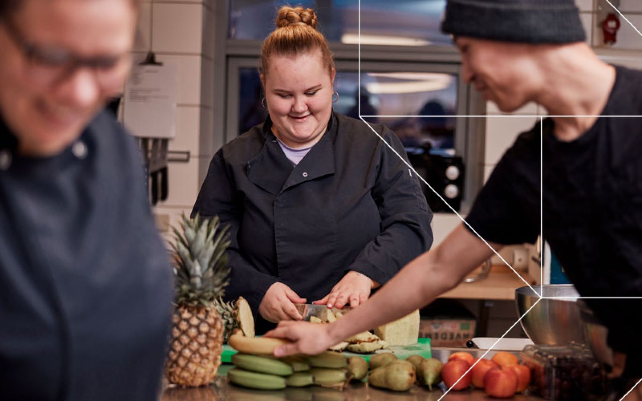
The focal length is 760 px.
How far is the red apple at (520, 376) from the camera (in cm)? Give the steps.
Edges: (510, 364), (522, 392)
Physical size ≈ 5.3 cm
Size in the image = √((522 − 510)² + (392 − 364)²) = 30 px
Depth = focal length × physical size / size in the image = 760 × 5.3 / 30 = 134.3 cm
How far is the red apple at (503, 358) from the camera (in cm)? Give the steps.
Edges: (491, 359), (519, 359)
Physical size ≈ 5.2 cm
Size in the image = 519 − 491 = 28 px
Depth = focal length × physical size / size in the image = 760 × 5.2 / 28 = 141.1 cm
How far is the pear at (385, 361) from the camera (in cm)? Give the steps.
Edges: (369, 367), (397, 357)
Physical size ≈ 5.6 cm
Size in the image = √((397 − 369)² + (367 − 357)²) = 30 px
Depth = focal length × physical size / size in the image = 760 × 5.6 / 30 = 141.9 cm
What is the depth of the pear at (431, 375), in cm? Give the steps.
Edges: (430, 358), (430, 389)
Physical size ≈ 5.7 cm
Size in the image = 389 − 358 = 31 px
Depth = focal length × physical size / size in the image = 760 × 5.7 / 31 = 139.7 cm
